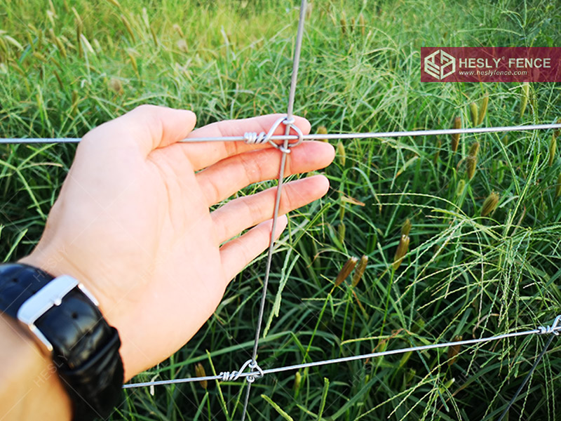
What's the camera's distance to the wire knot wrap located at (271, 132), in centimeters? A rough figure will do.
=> around 36 centimeters
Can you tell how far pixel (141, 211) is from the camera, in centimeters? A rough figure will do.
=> around 36 centimeters
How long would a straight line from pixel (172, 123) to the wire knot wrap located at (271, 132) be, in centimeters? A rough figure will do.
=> around 6 centimeters
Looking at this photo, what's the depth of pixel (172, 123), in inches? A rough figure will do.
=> around 14 inches
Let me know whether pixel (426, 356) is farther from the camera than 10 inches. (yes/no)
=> yes
